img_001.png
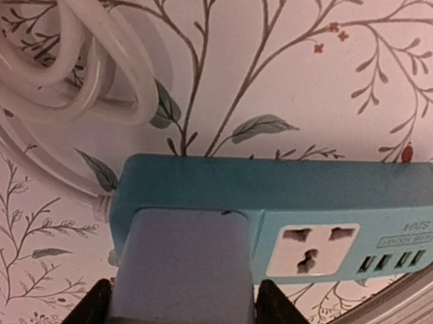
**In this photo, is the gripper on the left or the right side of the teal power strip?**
left

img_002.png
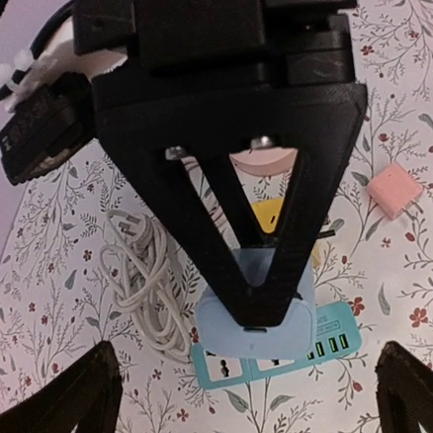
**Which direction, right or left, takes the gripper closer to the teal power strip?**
right

